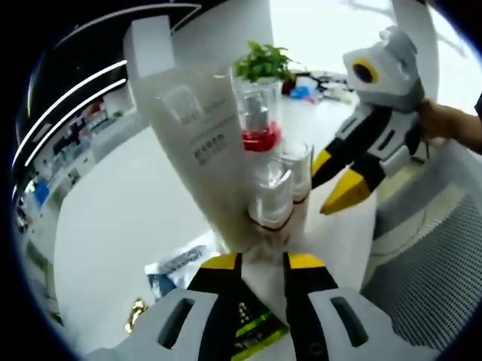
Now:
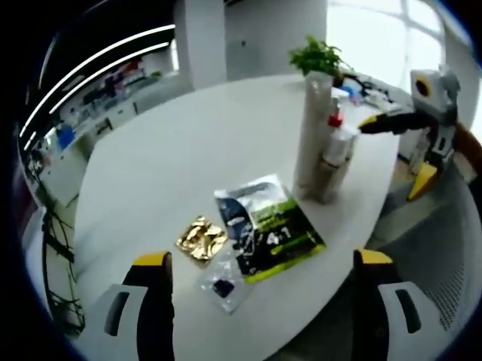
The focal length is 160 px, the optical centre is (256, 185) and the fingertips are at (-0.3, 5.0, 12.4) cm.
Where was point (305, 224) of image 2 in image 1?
[255, 304]
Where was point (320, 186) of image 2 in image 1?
[265, 249]
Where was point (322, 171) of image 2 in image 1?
[259, 233]
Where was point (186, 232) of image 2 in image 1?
[130, 316]
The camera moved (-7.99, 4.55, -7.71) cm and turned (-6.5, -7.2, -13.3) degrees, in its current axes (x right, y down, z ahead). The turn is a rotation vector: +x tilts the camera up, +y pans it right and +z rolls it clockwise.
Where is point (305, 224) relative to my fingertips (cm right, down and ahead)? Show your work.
Same point in image 1: (255, 304)
Lens distortion: too large to triangulate
Depth by eye ≈ 21.9 cm
Right of the camera ≈ 7.0 cm
Down from the camera ≈ 5.7 cm
From the fingertips = (right, down, depth) − fingertips = (7.0, 5.7, 21.9) − (-0.3, 5.0, 12.4) = (7.3, 0.7, 9.5) cm
Between the fingers? no
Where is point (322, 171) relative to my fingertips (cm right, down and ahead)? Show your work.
Same point in image 1: (259, 233)
Lens distortion: too large to triangulate
Depth by eye ≈ 20.3 cm
Right of the camera ≈ 8.9 cm
Down from the camera ≈ -1.9 cm
From the fingertips = (right, down, depth) − fingertips = (8.9, -1.9, 20.3) − (-0.3, 5.0, 12.4) = (9.2, -6.9, 7.9) cm
Between the fingers? no
